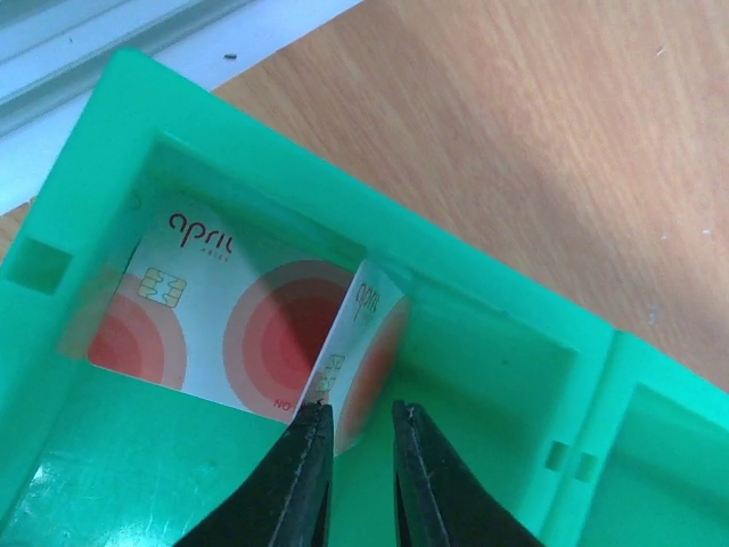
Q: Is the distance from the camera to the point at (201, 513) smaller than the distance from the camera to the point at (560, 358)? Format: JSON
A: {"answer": false}
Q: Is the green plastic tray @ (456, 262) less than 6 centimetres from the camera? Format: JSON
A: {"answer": false}
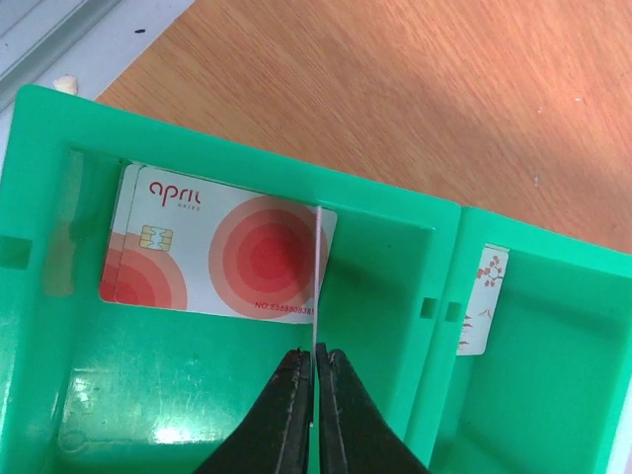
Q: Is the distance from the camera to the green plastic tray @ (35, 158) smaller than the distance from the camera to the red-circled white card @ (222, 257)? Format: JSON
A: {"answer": true}
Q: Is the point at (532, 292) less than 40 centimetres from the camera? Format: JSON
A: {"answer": true}
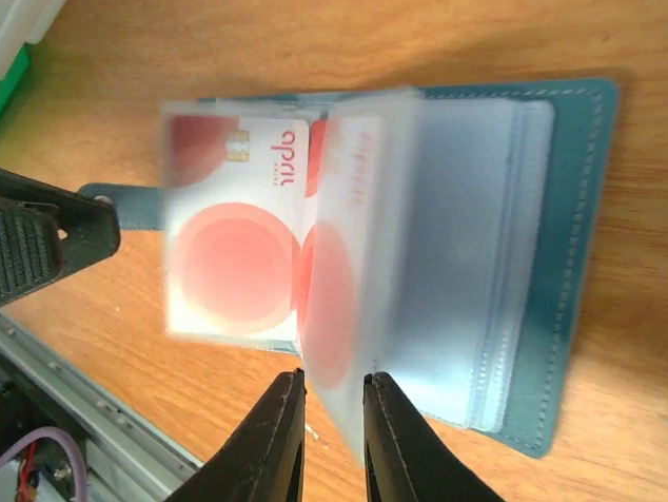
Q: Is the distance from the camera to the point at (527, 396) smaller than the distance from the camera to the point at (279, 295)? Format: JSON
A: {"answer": true}
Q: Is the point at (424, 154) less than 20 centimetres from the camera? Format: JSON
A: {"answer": true}
